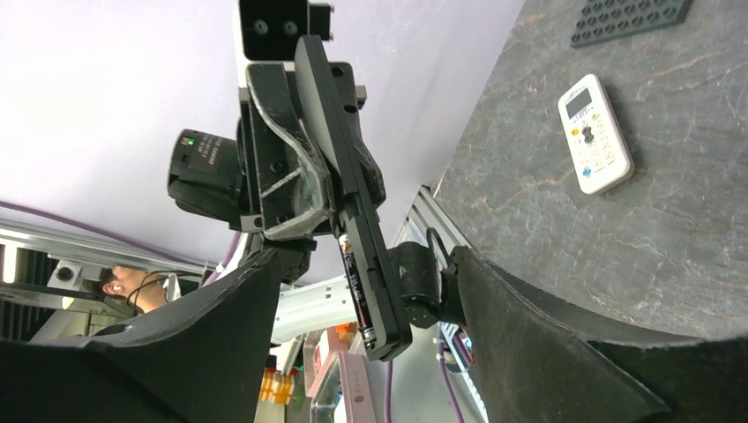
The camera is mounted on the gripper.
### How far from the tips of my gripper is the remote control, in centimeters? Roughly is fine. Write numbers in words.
Thirty-one centimetres

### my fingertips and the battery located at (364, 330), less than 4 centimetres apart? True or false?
True

